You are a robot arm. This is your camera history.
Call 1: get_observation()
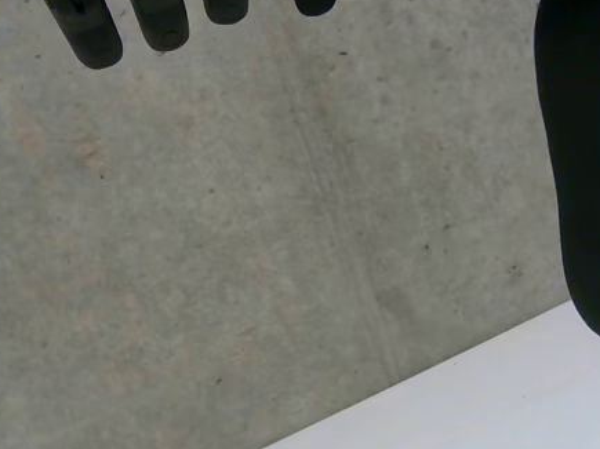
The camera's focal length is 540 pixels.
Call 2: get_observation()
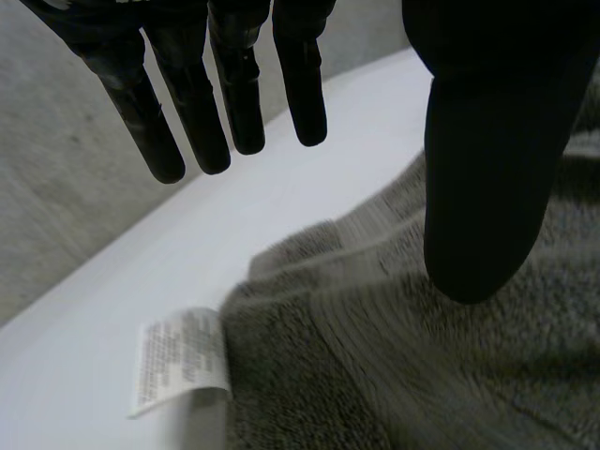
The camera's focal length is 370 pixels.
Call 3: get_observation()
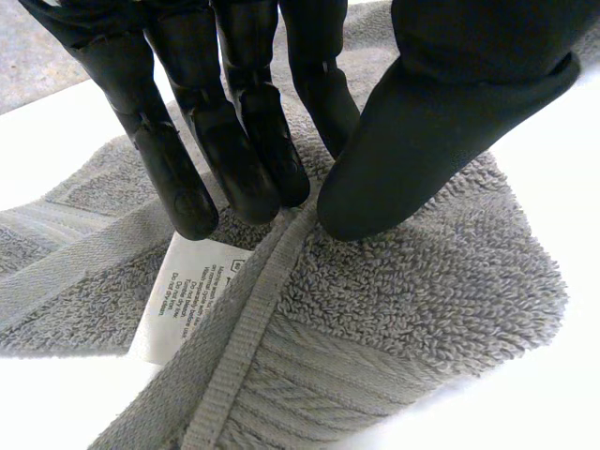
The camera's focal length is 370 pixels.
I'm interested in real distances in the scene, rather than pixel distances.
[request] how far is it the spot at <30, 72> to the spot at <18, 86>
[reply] 1.1 in
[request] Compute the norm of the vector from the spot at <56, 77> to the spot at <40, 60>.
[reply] 1.1 in
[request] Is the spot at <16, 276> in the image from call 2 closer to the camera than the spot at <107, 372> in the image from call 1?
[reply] yes
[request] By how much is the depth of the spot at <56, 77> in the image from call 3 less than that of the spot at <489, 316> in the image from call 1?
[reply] 7.0 in
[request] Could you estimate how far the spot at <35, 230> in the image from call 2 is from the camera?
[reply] 19.9 in
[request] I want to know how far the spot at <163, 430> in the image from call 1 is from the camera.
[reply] 25.2 in
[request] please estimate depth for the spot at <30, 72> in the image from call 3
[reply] 21.0 in
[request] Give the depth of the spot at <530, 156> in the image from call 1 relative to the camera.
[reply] 29.0 in
